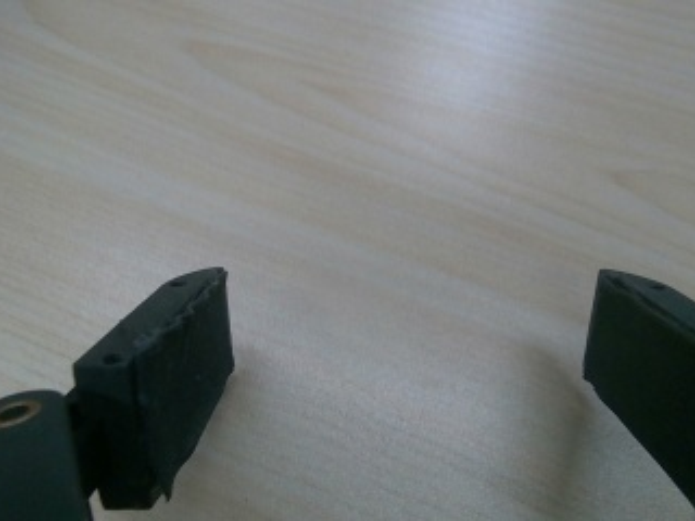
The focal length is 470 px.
From the camera's viewpoint, the farther of the point at (270, 33) and the point at (129, 433) is the point at (270, 33).
The Euclidean distance from the point at (613, 111) to the point at (129, 433) measures 16.2 cm.
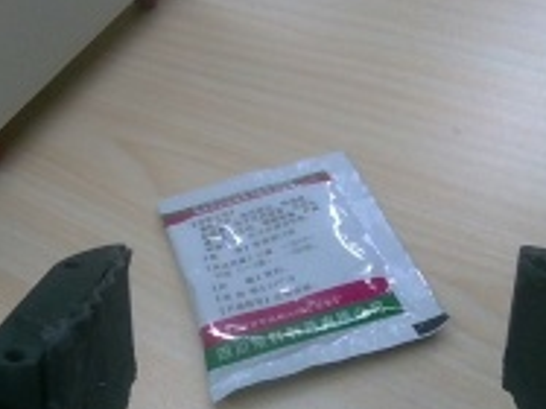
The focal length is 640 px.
From the camera's viewpoint, the farther of the point at (249, 205) and the point at (275, 363) is the point at (249, 205).
The Euclidean distance from the point at (275, 363) to the point at (308, 176) measures 7.4 cm.
